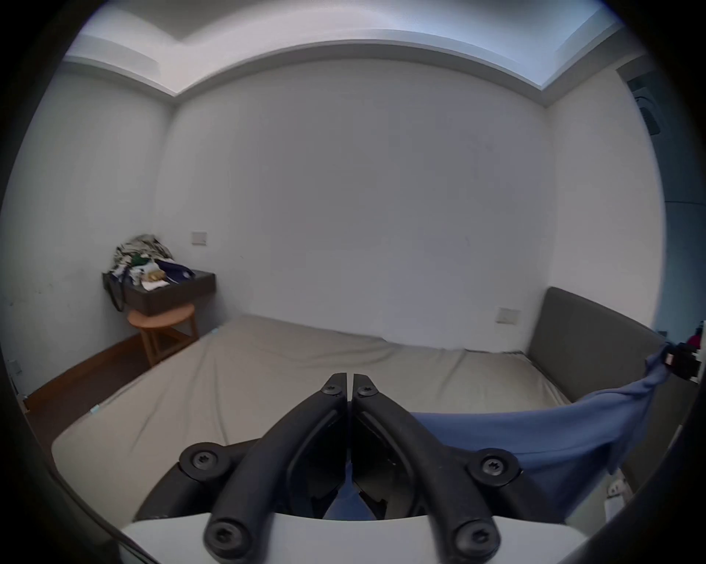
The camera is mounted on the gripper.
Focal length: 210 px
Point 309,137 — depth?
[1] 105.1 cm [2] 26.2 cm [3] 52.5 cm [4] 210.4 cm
1

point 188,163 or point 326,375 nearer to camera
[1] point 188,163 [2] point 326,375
2

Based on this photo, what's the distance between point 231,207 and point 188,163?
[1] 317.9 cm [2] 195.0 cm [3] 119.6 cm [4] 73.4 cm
4

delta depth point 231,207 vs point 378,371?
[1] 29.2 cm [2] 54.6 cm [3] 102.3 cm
1

